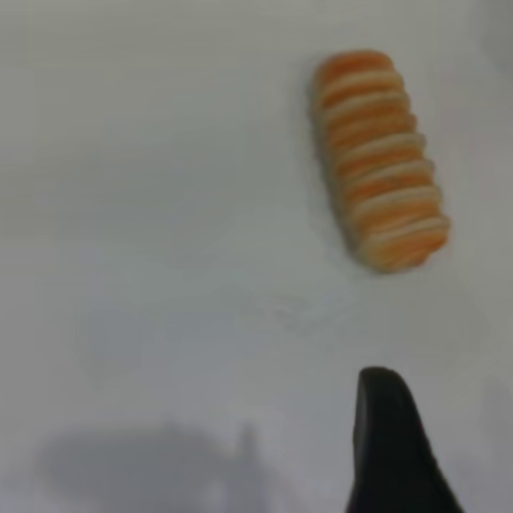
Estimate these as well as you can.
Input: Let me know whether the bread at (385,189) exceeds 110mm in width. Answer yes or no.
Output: no
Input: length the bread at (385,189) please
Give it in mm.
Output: roughly 122mm
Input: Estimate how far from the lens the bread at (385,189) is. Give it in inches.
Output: roughly 13.7in
